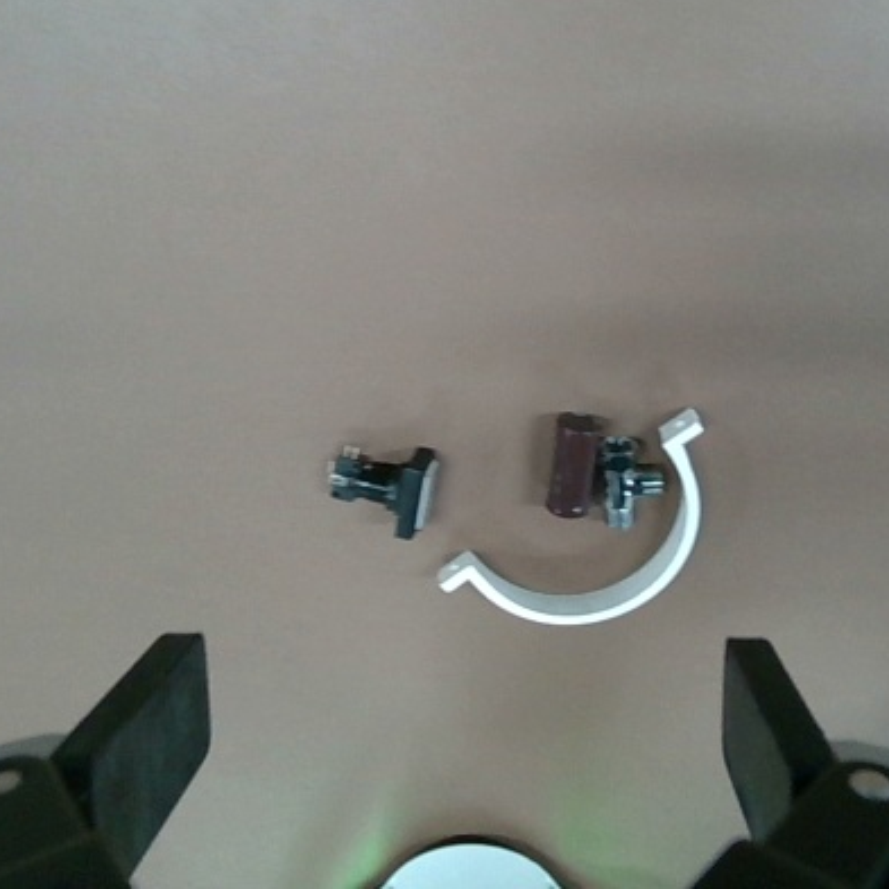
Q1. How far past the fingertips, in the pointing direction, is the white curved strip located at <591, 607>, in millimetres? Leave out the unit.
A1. 411

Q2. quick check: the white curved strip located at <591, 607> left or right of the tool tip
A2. right

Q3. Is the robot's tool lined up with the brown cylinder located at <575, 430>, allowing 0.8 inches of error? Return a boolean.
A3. false

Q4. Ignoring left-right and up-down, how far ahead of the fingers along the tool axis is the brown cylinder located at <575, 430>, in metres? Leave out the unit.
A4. 0.37

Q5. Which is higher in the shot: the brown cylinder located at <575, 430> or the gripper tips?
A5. the brown cylinder located at <575, 430>

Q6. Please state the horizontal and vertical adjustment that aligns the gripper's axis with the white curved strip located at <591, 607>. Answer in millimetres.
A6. right: 57 / down: 143

